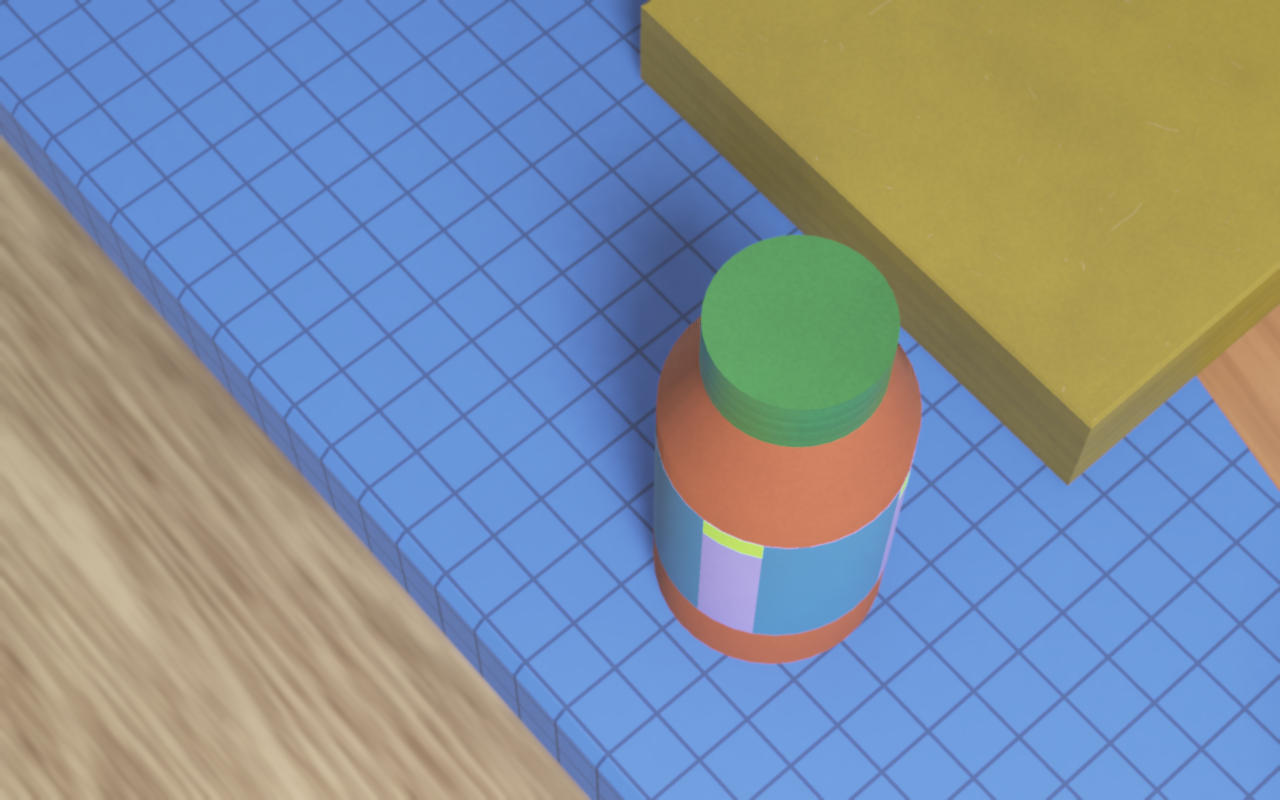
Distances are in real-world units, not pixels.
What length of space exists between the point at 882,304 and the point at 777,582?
0.059 meters

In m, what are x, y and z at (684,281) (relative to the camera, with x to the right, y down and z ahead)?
(0.009, -0.023, 0.458)

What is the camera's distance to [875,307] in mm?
350

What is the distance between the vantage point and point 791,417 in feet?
1.133

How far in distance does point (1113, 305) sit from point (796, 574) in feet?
0.285

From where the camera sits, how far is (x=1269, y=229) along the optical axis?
17.01 inches

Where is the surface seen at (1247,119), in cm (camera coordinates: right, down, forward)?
(11.6, -5.4, 44.3)

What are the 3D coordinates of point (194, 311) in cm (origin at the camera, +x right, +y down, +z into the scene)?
(-8.8, -1.7, 45.6)

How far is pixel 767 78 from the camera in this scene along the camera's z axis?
1.465 feet

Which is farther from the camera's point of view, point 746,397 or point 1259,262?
point 1259,262

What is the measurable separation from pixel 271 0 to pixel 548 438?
0.118 m

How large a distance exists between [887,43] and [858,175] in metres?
0.031

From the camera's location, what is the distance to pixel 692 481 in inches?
14.48

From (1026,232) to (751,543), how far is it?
0.315 feet

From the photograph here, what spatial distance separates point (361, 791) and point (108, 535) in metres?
0.210

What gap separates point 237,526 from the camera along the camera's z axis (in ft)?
4.273

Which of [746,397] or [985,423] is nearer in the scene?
[746,397]

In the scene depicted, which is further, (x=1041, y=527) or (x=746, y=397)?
(x=1041, y=527)

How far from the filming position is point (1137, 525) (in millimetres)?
435

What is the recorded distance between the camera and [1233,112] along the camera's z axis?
1.455 ft

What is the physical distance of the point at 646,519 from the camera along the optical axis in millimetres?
435
